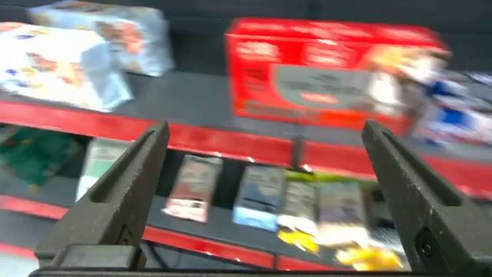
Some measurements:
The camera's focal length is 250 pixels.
### Give me the depth of the teal printed carton seen at (132, 26).
15.9 inches

### How long does the red box measure from end to end?
9.2 inches

### the red box, width
5.1 inches

### How far is the red box seen at (327, 73) from the teal printed carton seen at (132, 26)?
12.4 inches

